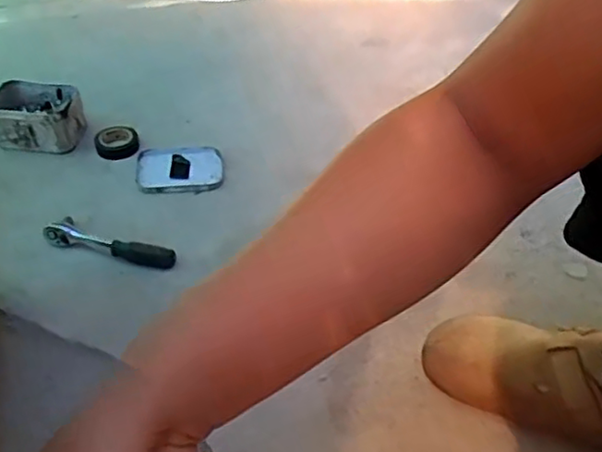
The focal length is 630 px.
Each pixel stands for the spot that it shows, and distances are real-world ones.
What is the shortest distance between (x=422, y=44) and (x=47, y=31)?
61.1 centimetres

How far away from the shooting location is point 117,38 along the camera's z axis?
996 millimetres

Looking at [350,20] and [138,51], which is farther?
[350,20]

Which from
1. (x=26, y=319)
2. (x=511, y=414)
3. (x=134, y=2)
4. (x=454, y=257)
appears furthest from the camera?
(x=134, y=2)

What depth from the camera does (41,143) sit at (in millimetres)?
800

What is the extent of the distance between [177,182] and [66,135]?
16.2cm

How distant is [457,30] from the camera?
106.9 cm

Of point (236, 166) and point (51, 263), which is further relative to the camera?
point (236, 166)

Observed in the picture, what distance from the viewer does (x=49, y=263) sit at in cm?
67.9

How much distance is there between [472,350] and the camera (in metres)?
0.59

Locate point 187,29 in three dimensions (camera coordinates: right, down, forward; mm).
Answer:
(-188, -326, 1043)

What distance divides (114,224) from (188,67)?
1.152ft

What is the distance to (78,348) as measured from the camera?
60.3cm

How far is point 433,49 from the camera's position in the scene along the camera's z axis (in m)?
1.02

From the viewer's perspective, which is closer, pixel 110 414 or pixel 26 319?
pixel 110 414

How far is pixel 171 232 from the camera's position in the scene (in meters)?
0.71

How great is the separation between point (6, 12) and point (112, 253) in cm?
61.8

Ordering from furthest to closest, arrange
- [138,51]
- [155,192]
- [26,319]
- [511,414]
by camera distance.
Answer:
[138,51]
[155,192]
[26,319]
[511,414]

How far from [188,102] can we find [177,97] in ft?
0.06

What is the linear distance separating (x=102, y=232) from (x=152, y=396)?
488 mm

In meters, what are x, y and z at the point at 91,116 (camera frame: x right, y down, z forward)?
(-0.283, -0.149, 0.848)

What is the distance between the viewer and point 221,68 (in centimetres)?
98.2

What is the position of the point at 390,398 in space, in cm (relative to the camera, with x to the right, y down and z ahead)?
(8.4, 16.2, 59.3)
